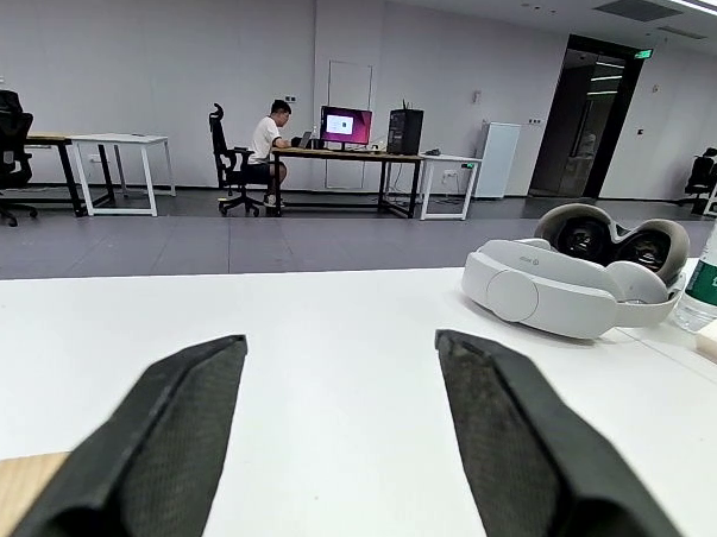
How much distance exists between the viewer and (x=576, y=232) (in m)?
0.47

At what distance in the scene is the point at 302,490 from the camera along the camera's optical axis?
17.3 centimetres

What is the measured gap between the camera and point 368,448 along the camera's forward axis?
20.0 centimetres

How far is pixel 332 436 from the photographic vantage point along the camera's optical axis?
205 mm

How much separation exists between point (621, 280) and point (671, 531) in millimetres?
416

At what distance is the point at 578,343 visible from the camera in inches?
13.18

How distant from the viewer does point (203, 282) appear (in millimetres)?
383

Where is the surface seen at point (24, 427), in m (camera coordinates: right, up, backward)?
(-0.195, -0.092, -0.197)

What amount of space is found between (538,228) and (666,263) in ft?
0.46

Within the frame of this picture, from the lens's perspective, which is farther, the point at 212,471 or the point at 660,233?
the point at 660,233

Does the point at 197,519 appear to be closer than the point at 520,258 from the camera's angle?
Yes

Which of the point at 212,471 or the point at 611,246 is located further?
the point at 611,246

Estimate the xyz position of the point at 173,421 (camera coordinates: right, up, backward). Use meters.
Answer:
(-0.032, -0.027, -0.060)

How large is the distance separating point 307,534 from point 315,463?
0.04 meters

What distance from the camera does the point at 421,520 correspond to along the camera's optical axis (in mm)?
164

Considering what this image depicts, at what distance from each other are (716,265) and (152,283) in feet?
1.87

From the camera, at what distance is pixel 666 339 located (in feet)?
1.17
